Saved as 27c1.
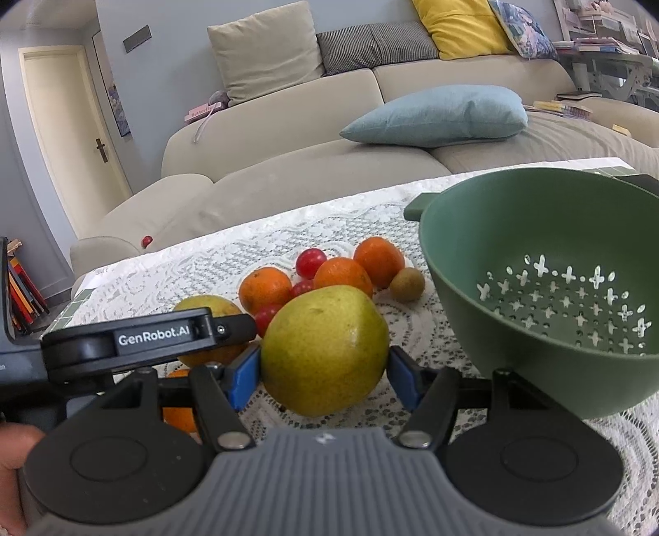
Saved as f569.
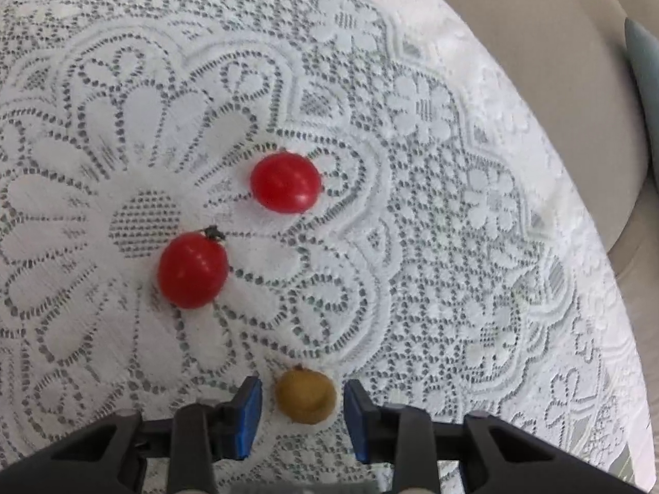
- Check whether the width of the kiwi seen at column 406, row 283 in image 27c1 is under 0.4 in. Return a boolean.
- false
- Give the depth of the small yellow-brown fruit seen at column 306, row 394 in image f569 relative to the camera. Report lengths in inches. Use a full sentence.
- The small yellow-brown fruit seen at column 306, row 394 in image f569 sits about 6.8 in away.
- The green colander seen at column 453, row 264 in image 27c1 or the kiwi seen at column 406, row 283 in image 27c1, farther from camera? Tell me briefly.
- The more distant is the kiwi.
